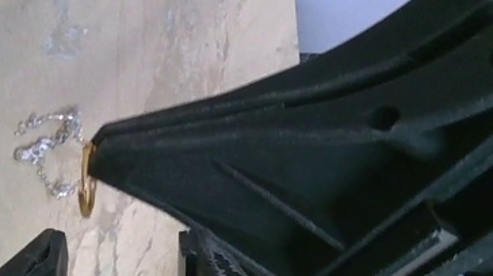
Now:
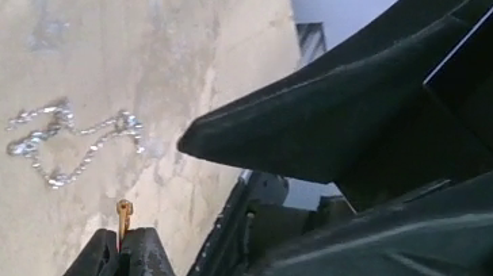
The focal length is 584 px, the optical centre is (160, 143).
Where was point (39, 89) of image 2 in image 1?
[52, 95]
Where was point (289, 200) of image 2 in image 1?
hidden
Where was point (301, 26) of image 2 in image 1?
[303, 55]
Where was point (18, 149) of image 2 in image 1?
[25, 155]
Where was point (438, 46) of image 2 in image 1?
moved
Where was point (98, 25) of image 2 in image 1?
[115, 34]
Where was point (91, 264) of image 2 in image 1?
on the gripper
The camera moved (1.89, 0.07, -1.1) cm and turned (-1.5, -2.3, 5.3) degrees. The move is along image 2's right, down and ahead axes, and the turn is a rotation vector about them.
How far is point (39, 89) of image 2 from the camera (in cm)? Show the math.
In image 1: (52, 95)
Lens distortion: small
With the camera's turn undone = (52, 95) rotated by (1.5, 2.3, -5.3) degrees = (71, 89)
Disparity in x = 71 - 39 = 32 px
Pixels from centre = 71 - 160 = -89 px
Depth = (focal length * move right - pixels from centre * move ahead) / disparity = (584 * 1.89 - (-89) * (-1.1)) / 32 = (1103.76 - 97.9) / 32 = 1005.86 / 32 = 31.4 cm
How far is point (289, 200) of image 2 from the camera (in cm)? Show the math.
In image 1: hidden, so can't triangulate
Estimated depth ~ 63.1 cm
